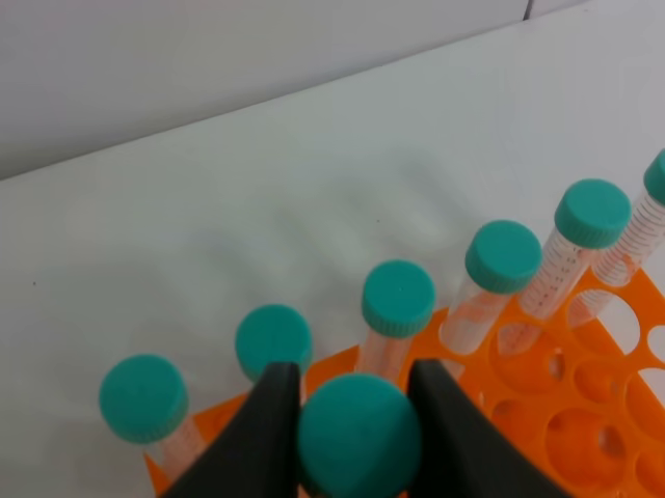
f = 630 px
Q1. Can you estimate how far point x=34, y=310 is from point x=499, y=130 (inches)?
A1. around 10.1 in

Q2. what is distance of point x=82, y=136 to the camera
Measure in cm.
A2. around 34.7 cm

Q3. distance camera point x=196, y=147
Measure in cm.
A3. around 34.8 cm

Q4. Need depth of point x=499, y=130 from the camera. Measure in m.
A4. around 0.355 m

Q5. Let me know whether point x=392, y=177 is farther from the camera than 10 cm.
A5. yes

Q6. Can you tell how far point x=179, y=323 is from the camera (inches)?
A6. around 11.3 in

